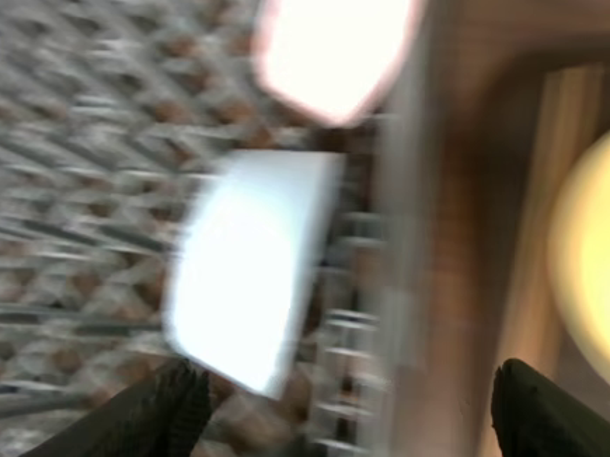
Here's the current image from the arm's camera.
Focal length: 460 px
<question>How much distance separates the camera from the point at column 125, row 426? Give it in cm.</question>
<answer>6.8 cm</answer>
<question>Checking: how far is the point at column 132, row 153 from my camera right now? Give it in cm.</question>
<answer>34.4 cm</answer>
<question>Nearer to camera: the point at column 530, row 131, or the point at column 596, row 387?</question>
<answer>The point at column 596, row 387</answer>
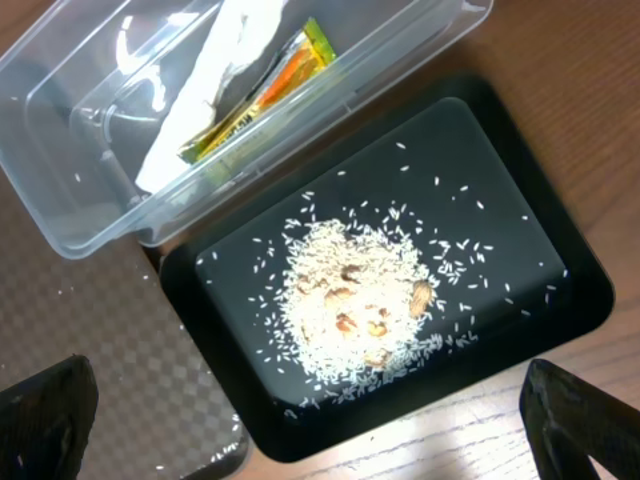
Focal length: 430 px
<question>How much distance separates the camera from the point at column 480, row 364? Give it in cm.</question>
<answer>31.5 cm</answer>
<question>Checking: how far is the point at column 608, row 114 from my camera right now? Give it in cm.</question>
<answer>28.7 cm</answer>
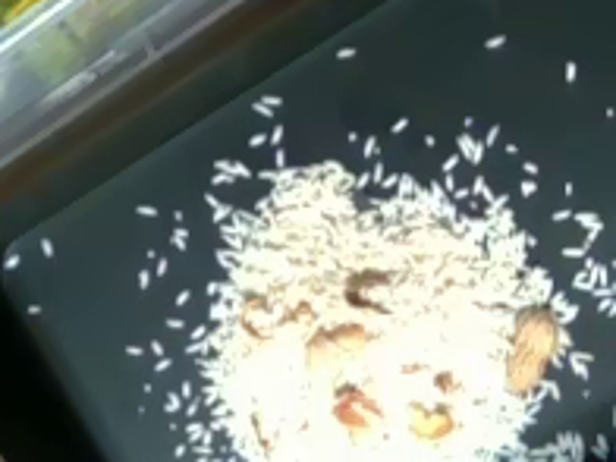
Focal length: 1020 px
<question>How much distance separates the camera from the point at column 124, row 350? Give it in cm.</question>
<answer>35.6 cm</answer>
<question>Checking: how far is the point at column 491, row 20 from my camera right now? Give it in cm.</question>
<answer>31.7 cm</answer>
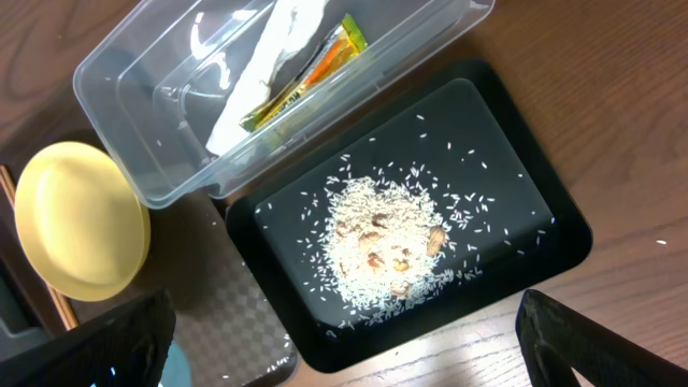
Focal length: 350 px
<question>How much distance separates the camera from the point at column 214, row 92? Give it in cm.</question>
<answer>35.5 cm</answer>
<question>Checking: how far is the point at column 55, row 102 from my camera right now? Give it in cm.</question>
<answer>40.7 cm</answer>
